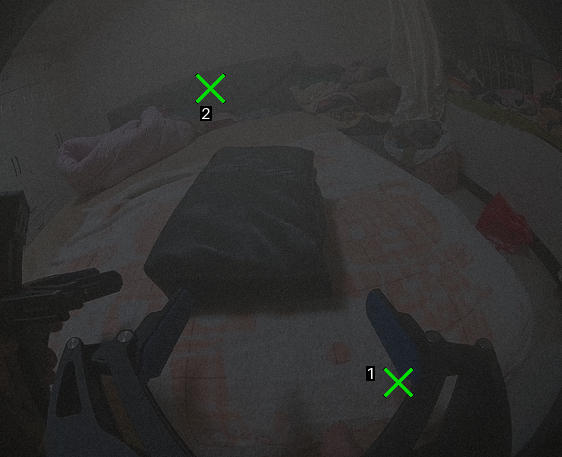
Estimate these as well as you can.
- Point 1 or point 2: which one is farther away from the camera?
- Point 2
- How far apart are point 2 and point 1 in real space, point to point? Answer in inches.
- About 88.8 in
